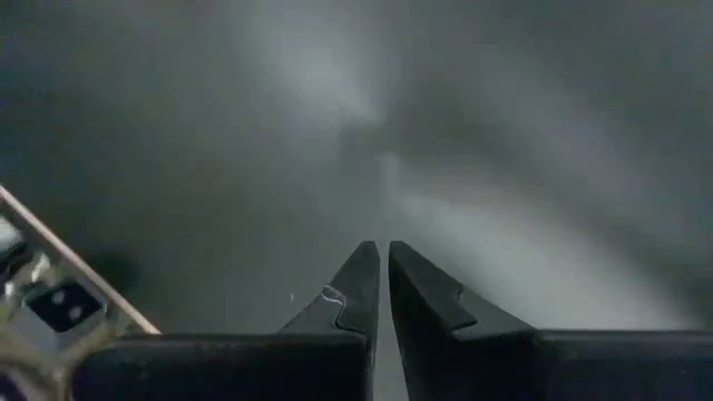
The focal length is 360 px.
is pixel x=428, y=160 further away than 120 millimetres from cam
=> Yep
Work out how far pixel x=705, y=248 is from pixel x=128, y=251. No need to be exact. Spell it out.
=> Four hundred two millimetres
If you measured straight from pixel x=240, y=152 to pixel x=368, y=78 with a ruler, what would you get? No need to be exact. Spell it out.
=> One hundred three millimetres
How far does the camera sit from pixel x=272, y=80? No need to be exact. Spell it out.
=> Two hundred thirty-eight millimetres
